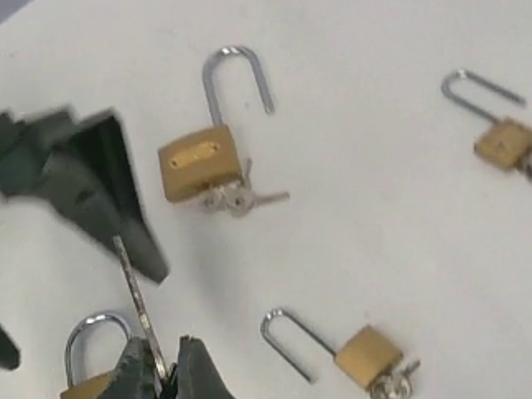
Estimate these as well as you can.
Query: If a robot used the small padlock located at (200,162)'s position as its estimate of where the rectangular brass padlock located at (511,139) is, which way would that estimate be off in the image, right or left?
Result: Left
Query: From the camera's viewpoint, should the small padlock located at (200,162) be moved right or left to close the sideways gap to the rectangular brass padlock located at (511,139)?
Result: Right
